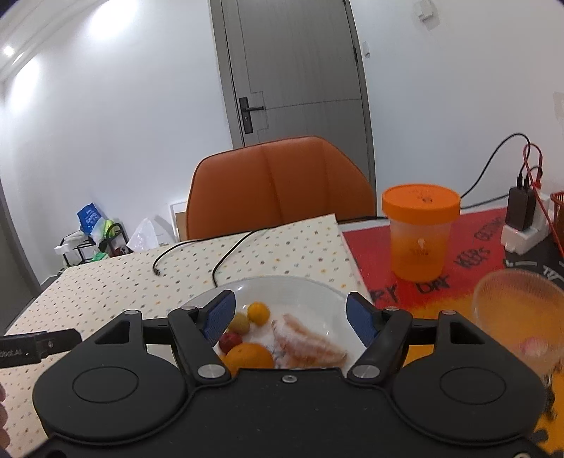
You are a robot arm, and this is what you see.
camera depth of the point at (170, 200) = 173.0 cm
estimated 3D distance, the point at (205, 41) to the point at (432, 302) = 182.5 cm
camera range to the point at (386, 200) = 30.0 cm
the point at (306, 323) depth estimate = 26.3 cm
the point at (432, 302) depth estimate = 27.3 cm
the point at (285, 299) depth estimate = 28.8 cm
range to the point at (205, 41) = 130.9 cm
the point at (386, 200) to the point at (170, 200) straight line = 173.5 cm
